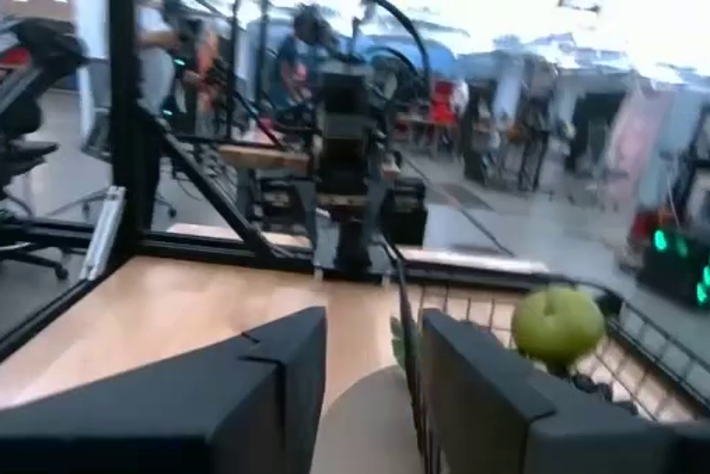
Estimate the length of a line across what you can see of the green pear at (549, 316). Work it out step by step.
True size ≈ 6.8 cm
Edges: (533, 293), (579, 356)
Size in the image = √((579 − 533)² + (356 − 293)²) = 78 px
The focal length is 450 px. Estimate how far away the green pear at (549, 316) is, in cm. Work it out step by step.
Distance = focal length × true size ÷ size in the image = 450 × 6.8 ÷ 78 = 39.2 cm
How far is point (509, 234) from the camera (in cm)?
332.3
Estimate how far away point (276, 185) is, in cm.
48.9
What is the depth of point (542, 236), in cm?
343.3
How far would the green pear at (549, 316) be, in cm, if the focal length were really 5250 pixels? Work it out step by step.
Distance = focal length × true size ÷ size in the image = 5250 × 6.8 ÷ 78 = 457.7 cm
